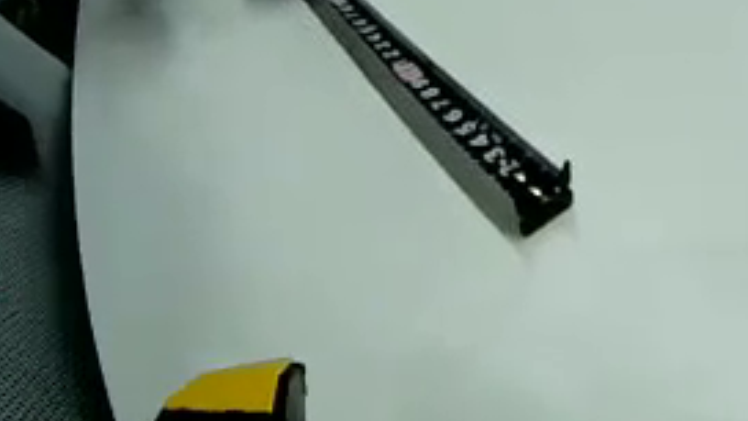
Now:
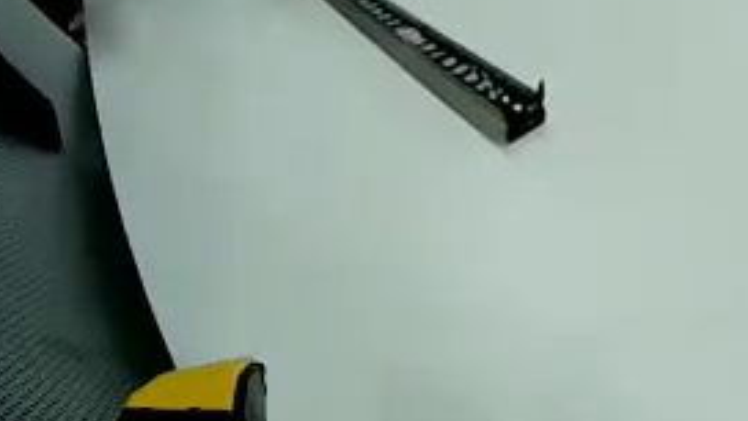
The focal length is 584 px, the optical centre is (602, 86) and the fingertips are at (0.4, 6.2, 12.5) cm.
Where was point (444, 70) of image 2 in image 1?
[445, 128]
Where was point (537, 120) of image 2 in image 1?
[561, 206]
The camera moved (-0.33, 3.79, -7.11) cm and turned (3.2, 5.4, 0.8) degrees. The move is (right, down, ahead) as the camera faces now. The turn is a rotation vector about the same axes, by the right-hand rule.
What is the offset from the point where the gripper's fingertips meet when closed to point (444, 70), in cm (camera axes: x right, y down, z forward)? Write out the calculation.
In image 1: (445, 128)
Lens distortion: small
Corrected for the turn = (445, 128) rotated by (-3.2, -5.4, -0.8) degrees = (384, 165)
Parallax in y = 165 - 70 = 95 px
Pixels from centre = 165 - 86 = 79 px
Depth = (focal length * move down - pixels from centre * move ahead) / parallax = (584 * 3.79 - 79 * (-7.11)) / 95 = (2213.36 - (-561.69)) / 95 = 2775.05 / 95 = 29.2 cm
Right of the camera ≈ -8.1 cm
Down from the camera ≈ -0.8 cm
From the fingertips = (right, down, depth) - fingertips = (-8.1, -0.8, 29.2) - (0.4, 6.2, 12.5) = (-8.5, -7.0, 16.7) cm
Is that point where the fingertips would close? no
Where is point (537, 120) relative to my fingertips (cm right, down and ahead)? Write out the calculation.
In image 1: (561, 206)
Lens distortion: small
Corrected for the turn = (561, 206) rotated by (-3.2, -5.4, -0.8) degrees = (506, 243)
Parallax in y = 243 - 120 = 123 px
Pixels from centre = 243 - 86 = 157 px
Depth = (focal length * move down - pixels from centre * move ahead) / parallax = (584 * 3.79 - 157 * (-7.11)) / 123 = (2213.36 - (-1116.27)) / 123 = 3329.63 / 123 = 27.1 cm
Right of the camera = (x - centre x) * depth / focal length = (537 - 602) * 27.1 / 584 = -3.0 cm
Down from the camera = (y - centre y) * depth / focal length = (120 - 86) * 27.1 / 584 = 1.6 cm
From the fingertips = (right, down, depth) - fingertips = (-3.0, 1.6, 27.1) - (0.4, 6.2, 12.5) = (-3.4, -4.6, 14.6) cm
Is that point where the fingertips would close? no
